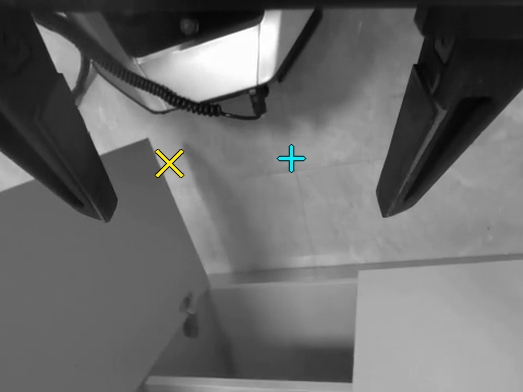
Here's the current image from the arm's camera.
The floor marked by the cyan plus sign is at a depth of 82.9 cm.
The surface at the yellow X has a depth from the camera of 93.2 cm.
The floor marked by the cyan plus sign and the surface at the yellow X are 32.6 cm apart.
